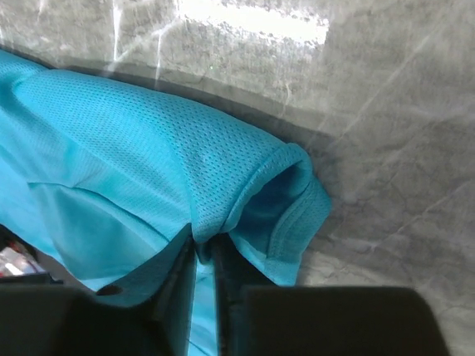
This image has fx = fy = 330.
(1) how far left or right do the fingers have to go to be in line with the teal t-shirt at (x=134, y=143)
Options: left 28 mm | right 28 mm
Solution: left 28 mm
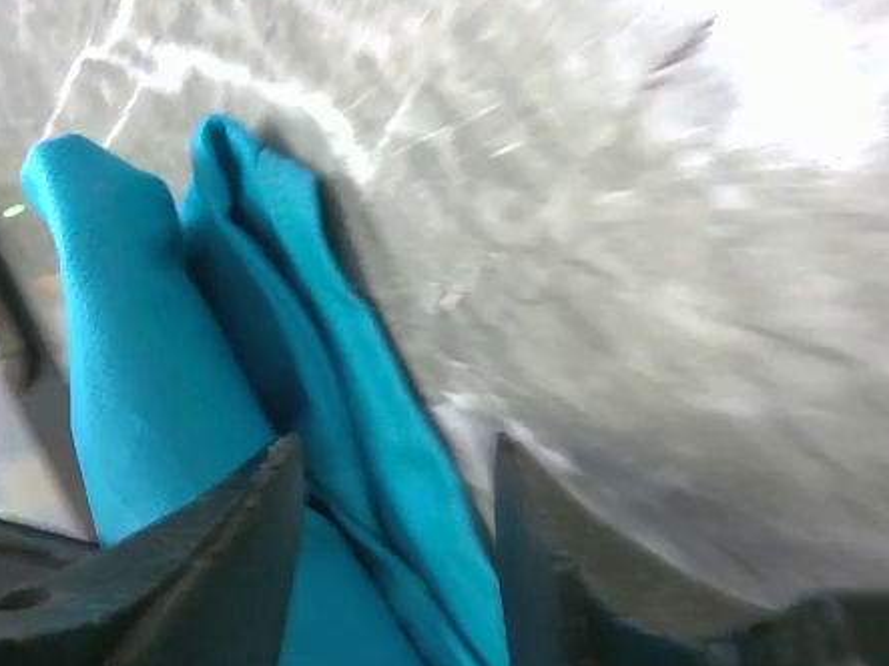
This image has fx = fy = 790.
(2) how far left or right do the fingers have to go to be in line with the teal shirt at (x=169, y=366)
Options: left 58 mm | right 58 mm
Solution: left 58 mm
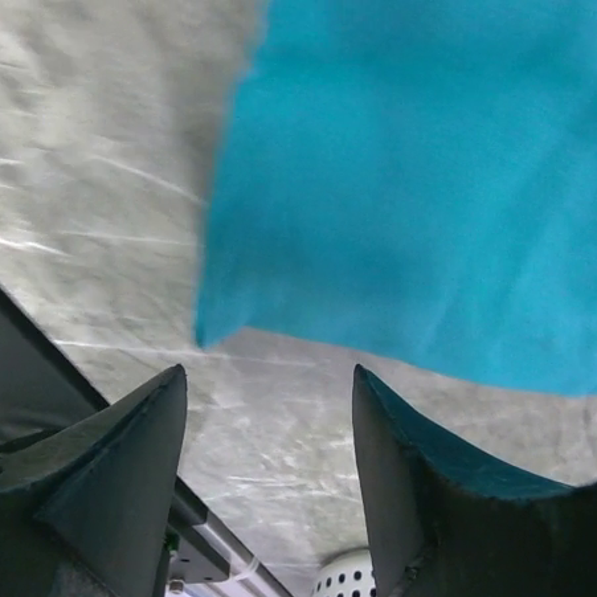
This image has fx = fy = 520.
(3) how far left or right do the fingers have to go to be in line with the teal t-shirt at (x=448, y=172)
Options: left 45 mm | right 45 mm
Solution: right 45 mm
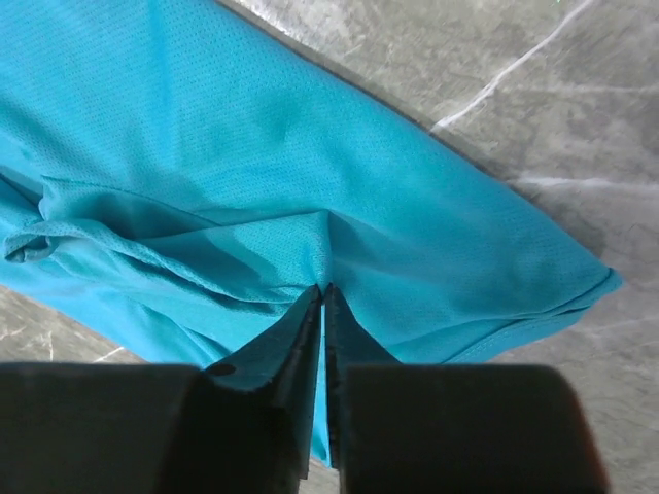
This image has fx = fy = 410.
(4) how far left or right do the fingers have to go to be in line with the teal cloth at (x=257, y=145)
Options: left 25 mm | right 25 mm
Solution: left 25 mm
